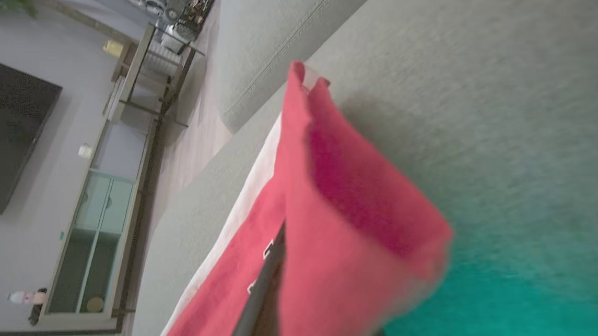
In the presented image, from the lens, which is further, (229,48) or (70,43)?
(70,43)

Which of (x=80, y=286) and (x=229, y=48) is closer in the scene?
(x=229, y=48)

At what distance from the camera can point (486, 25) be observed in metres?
0.10

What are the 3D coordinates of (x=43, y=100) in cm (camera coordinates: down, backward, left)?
(-56.6, -216.6, 214.3)

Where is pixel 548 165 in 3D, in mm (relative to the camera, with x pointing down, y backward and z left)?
(-1, -74, -76)

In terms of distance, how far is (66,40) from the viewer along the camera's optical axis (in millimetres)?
2614

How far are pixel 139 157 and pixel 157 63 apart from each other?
1.32 m

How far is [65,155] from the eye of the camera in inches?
83.86

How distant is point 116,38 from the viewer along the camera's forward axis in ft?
9.05

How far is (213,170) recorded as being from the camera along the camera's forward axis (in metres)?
0.32

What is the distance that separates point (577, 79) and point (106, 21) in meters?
3.96

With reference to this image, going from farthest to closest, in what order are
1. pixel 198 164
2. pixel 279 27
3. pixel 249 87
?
1. pixel 198 164
2. pixel 249 87
3. pixel 279 27

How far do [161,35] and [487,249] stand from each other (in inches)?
147.63

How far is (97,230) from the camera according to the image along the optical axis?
5.825ft

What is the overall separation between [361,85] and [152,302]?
1.230 feet

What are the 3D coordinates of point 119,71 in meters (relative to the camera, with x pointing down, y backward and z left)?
(-0.929, -2.547, 1.727)

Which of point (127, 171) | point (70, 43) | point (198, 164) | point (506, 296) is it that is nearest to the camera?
point (506, 296)

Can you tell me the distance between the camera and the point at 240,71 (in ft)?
1.41

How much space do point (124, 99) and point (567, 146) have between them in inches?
86.50

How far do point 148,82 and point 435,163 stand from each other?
3.44 meters

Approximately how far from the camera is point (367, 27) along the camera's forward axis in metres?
0.17

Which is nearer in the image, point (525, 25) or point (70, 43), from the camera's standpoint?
point (525, 25)

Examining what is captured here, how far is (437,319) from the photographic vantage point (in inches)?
3.14
